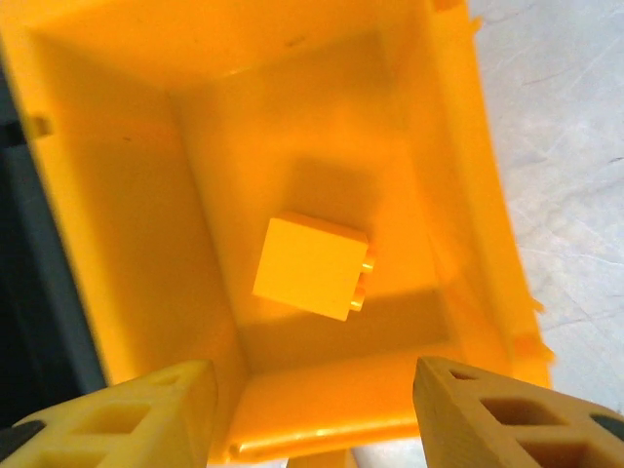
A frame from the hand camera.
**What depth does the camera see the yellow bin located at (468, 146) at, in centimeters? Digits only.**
9.1

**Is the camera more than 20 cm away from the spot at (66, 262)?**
no

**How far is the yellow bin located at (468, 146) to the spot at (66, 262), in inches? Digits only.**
4.5

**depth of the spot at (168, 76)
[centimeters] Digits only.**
15.6

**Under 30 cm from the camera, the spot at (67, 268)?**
yes

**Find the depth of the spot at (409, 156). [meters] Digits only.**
0.164

